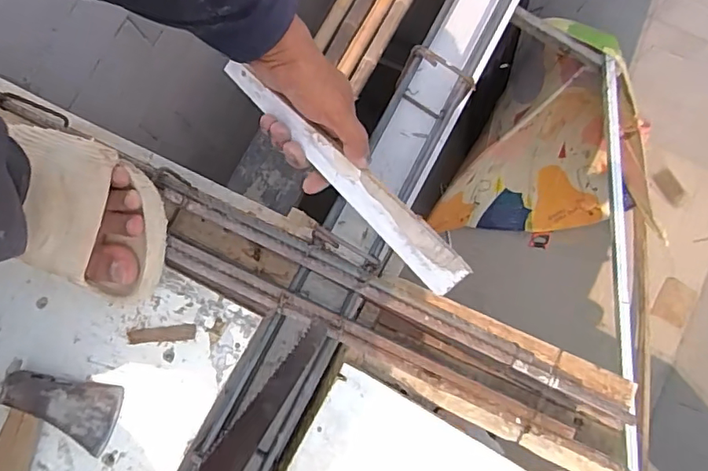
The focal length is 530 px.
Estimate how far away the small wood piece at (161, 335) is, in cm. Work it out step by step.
Edge pixels: (126, 336), (197, 330)
Actual size ≈ 6.5 cm
Size in the image = sqrt((197 - 126)^2 + (336 - 330)^2) = 71 px
Depth = focal length * actual size / size in the image = 530 * 6.5 / 71 = 48.5 cm
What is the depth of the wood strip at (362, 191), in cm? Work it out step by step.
Edge pixels: (232, 61), (456, 284)
Actual size ≈ 29.0 cm
Size in the image = sqrt((456 - 232)^2 + (284 - 61)^2) = 316 px
Depth = focal length * actual size / size in the image = 530 * 29.0 / 316 = 48.6 cm
